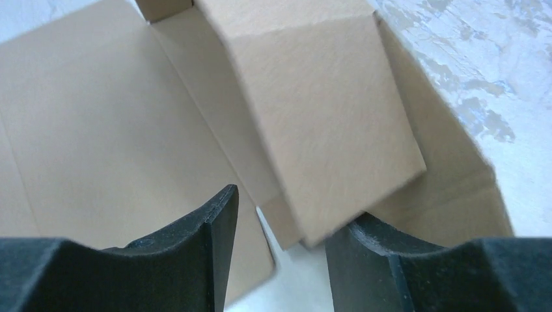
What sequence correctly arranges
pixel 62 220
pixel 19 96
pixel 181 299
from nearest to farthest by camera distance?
pixel 181 299, pixel 62 220, pixel 19 96

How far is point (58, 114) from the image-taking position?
295 millimetres

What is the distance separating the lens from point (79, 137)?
0.286 m

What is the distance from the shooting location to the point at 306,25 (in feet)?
0.323

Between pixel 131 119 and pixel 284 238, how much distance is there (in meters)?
0.197

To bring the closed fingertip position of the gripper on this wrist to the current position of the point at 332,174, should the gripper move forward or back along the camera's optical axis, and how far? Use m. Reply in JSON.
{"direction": "back", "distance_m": 0.056}

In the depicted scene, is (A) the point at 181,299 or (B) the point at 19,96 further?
(B) the point at 19,96

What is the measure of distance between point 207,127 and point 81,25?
0.215 m

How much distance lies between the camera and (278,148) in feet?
0.286

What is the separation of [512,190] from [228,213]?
0.276 metres

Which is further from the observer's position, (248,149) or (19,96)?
(19,96)

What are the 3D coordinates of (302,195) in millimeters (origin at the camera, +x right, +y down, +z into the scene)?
(7, 11, 88)

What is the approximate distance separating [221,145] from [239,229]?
0.084 m

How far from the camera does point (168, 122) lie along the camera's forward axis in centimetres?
28.9

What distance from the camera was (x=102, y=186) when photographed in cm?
26.9

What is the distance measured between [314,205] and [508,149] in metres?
0.280

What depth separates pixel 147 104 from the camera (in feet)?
0.972

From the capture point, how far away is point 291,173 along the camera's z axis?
88mm

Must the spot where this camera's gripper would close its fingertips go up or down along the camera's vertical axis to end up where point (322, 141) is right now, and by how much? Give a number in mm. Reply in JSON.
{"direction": "up", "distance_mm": 22}

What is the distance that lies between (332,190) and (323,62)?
0.044 m

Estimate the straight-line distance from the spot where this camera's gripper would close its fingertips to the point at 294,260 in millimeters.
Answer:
119

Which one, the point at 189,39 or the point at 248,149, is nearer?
the point at 248,149

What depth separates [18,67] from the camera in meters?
0.316

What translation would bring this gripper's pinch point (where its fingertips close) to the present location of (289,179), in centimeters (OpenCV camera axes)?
(0.4, -1.0, -6.3)

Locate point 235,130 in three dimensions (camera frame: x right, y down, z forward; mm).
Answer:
(-46, -30, 284)

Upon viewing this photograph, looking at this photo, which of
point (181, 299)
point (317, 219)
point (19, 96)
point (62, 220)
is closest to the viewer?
point (181, 299)

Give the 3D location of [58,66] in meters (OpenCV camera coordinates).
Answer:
(-0.251, -0.106, 0.315)
